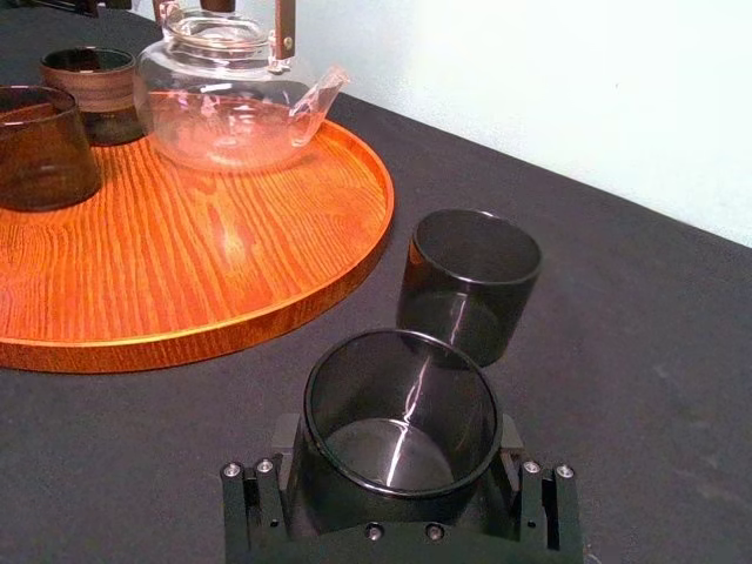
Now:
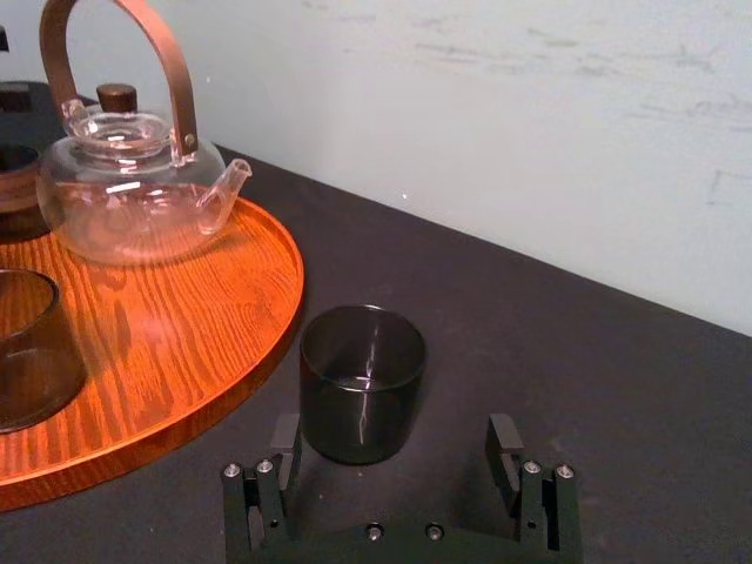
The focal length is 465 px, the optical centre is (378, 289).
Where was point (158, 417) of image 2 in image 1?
[258, 305]
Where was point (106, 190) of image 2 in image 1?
[200, 90]
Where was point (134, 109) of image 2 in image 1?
[232, 11]
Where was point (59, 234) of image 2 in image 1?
[152, 137]
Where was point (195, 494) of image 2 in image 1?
[299, 377]
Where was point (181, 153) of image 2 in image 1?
[279, 57]
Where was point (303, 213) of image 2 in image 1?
[383, 140]
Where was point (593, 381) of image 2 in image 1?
[696, 316]
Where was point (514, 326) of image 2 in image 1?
[608, 258]
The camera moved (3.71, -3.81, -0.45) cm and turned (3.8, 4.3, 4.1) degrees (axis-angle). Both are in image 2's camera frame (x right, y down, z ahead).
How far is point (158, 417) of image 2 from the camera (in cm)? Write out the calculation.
In image 1: (258, 305)
Lens distortion: small
Without the rotation = (258, 305) rotated by (-3.8, -4.3, -4.1) degrees = (222, 347)
Shift in y = 347 - 417 = -70 px
Pixels from centre = 347 - 289 = 58 px
Depth = (focal length × move down - pixels from centre × move ahead) / shift = (465 × (-3.81) - 58 × (-0.45)) / (-70) = (-1771.65 - (-26.1)) / (-70) = -1745.55 / (-70) = 24.9 cm
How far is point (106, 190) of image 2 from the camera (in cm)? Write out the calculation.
In image 1: (200, 90)
Lens distortion: small
Without the rotation = (200, 90) rotated by (-3.8, -4.3, -4.1) degrees = (151, 134)
Shift in y = 134 - 190 = -56 px
Pixels from centre = 134 - 289 = -155 px
Depth = (focal length × move down - pixels from centre × move ahead) / shift = (465 × (-3.81) - (-155) × (-0.45)) / (-56) = (-1771.65 - 69.75) / (-56) = -1841.4 / (-56) = 32.9 cm
